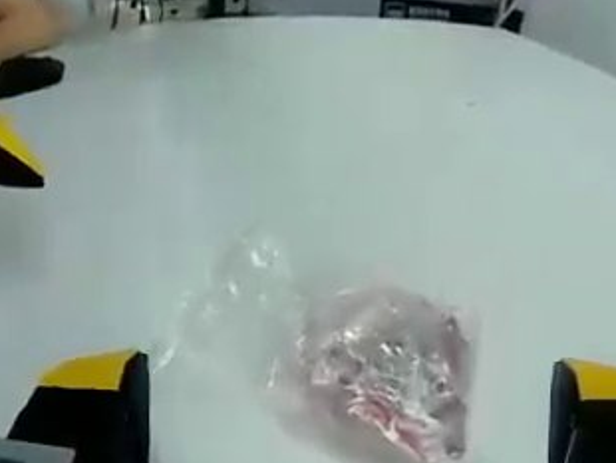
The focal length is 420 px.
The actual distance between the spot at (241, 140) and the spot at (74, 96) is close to 20.7cm.
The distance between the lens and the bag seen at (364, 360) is 16.7cm.
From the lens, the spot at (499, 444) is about 13.6cm away.
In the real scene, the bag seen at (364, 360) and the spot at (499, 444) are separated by 6.6cm, point to point.
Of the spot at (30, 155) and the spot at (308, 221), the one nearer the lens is the spot at (30, 155).
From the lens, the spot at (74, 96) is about 36.6cm away.
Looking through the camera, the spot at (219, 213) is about 24.0cm away.
